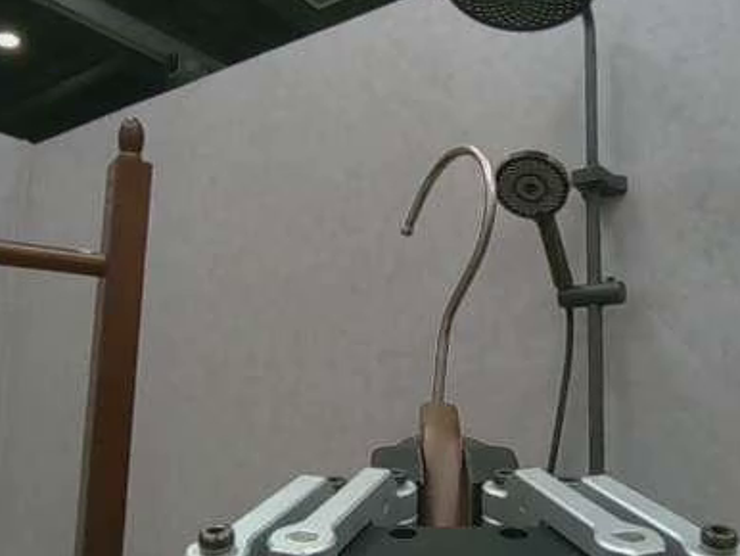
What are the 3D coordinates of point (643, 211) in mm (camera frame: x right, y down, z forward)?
(453, -110, 1225)

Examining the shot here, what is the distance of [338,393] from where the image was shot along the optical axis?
1574mm

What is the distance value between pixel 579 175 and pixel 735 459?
1.612 ft

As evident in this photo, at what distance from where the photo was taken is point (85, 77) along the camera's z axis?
17.116 feet

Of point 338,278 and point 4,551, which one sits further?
point 4,551

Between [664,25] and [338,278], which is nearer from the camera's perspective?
[664,25]

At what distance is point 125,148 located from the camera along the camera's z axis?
768 millimetres

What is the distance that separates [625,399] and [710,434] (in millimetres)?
139

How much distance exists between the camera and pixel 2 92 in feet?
19.005

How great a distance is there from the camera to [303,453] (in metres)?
1.603

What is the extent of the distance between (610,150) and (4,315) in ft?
6.591

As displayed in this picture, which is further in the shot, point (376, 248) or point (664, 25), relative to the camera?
point (376, 248)

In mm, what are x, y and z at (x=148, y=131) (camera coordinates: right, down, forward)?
(-631, -420, 2184)

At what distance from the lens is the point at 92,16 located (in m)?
4.240

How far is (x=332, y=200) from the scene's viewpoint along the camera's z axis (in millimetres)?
1690

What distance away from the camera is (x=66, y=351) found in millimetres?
2269

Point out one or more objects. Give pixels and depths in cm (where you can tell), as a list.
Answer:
- hanger (449,457)
- clothes rack (108,420): 70.6 cm

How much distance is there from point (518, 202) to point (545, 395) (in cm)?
34.7
